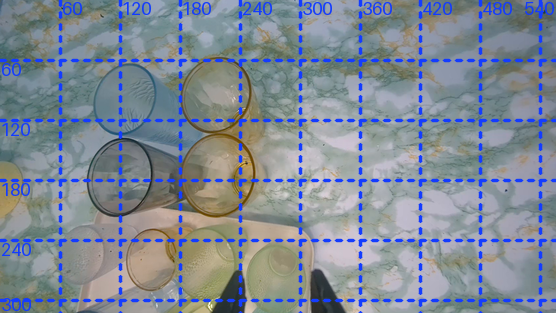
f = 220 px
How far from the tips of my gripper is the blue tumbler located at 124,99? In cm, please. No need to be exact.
31
